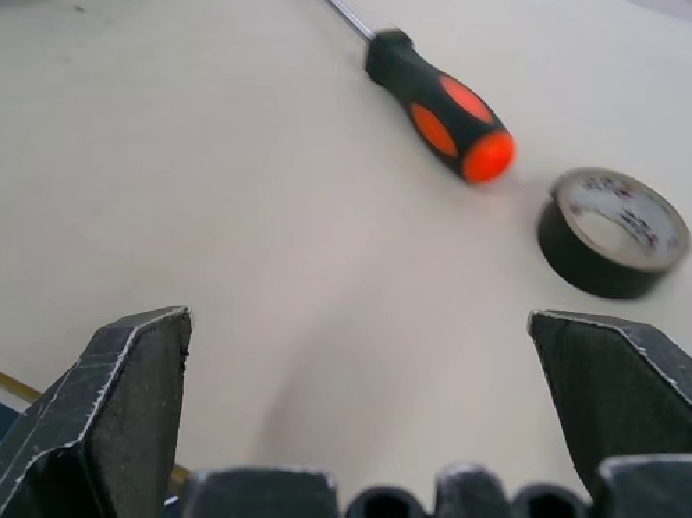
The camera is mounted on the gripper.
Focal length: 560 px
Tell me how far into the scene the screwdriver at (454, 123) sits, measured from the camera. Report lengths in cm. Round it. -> Approximately 22 cm.
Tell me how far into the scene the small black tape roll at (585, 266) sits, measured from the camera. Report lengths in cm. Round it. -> Approximately 20 cm.
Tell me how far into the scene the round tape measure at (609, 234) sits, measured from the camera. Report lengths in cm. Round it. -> Approximately 21 cm.
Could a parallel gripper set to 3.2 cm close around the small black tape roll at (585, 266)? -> No.
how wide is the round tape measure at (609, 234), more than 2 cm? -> Yes.
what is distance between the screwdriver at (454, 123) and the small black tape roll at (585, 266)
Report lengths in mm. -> It comes to 77 mm.
